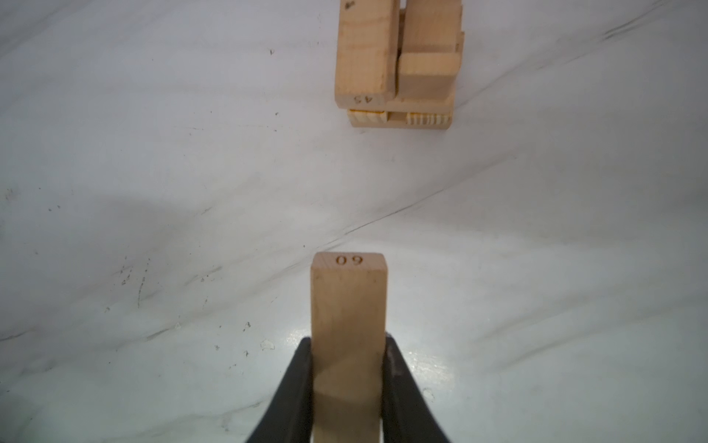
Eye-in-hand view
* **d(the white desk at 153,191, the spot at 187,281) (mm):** 90
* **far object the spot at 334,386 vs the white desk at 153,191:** white desk at 153,191
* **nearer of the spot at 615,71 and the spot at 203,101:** spot at 615,71
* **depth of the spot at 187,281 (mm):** 238
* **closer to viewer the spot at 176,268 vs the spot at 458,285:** spot at 458,285
